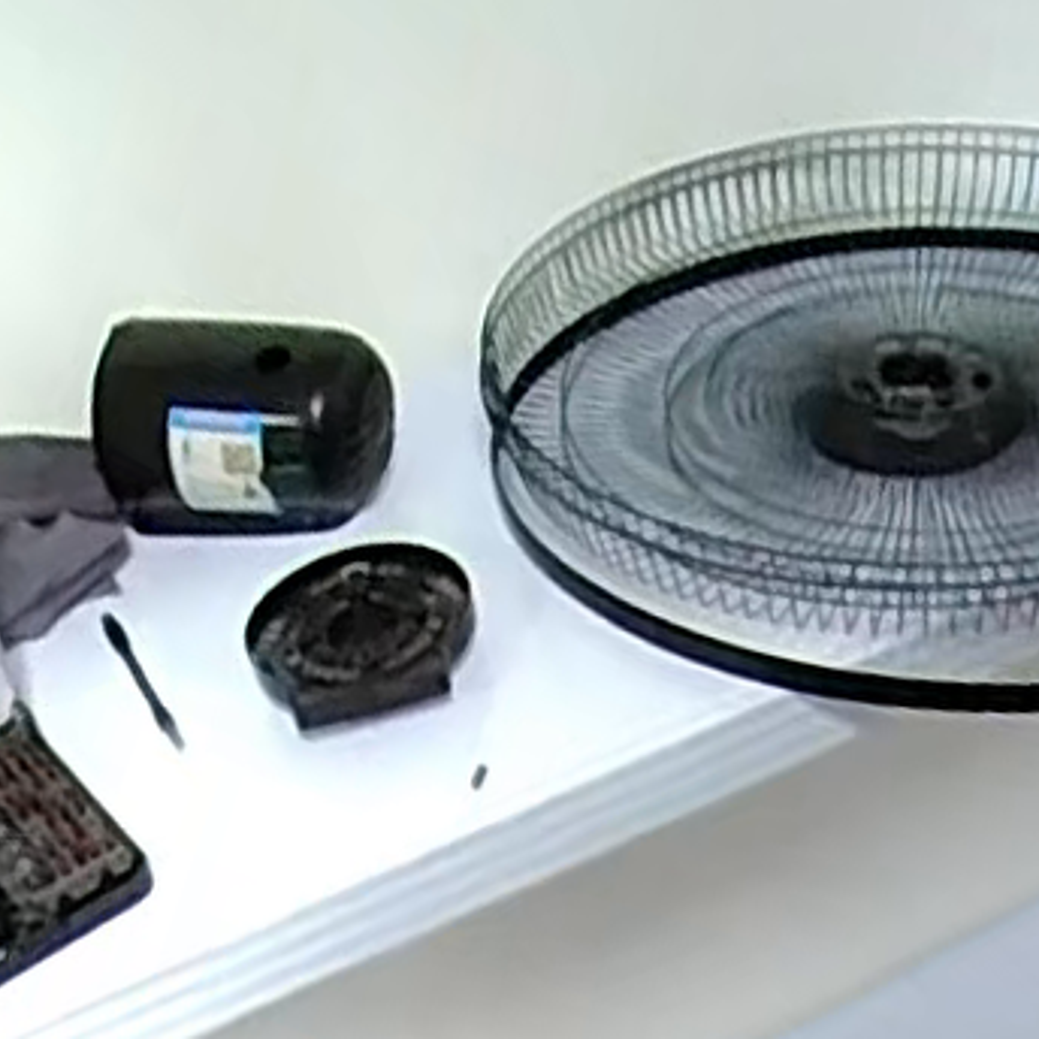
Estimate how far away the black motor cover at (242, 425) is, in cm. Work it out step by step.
Edge pixels: (90, 425), (395, 425)
Real size ≈ 17.2 cm
Size in pixels = 395 - 90 = 305 px
Focal length ≈ 1740 px
Depth = focal length × real size / size in pixels = 1740 × 17.2 / 305 = 98.1 cm
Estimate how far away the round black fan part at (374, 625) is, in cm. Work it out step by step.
Edge pixels: (244, 636), (473, 636)
Real size ≈ 11.6 cm
Size in pixels = 473 - 244 = 229 px
Depth = focal length × real size / size in pixels = 1740 × 11.6 / 229 = 88.1 cm
